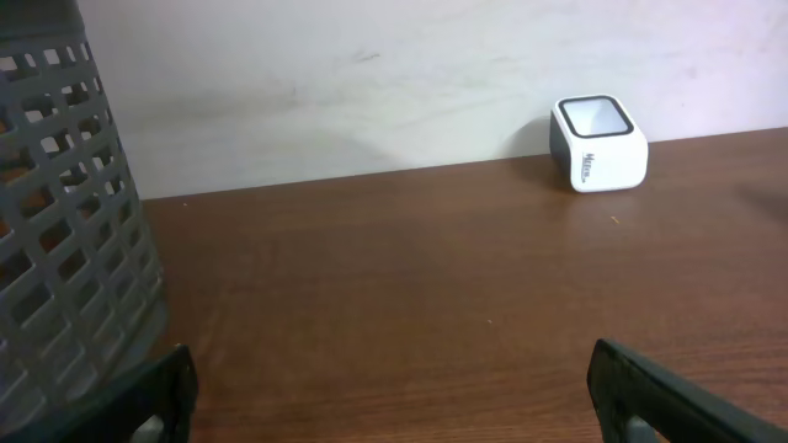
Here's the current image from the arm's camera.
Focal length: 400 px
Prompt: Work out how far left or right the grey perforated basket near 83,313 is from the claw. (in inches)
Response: 8.2 inches left.

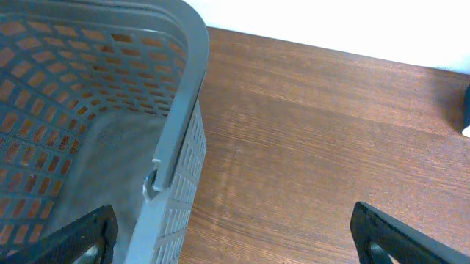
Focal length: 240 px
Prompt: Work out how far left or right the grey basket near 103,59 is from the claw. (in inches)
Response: 7.0 inches left.

